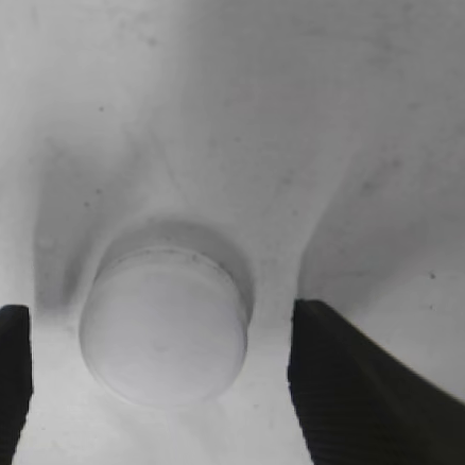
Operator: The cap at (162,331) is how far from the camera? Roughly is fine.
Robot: About 12 centimeters
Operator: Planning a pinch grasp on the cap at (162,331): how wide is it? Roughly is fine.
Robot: About 4 centimeters
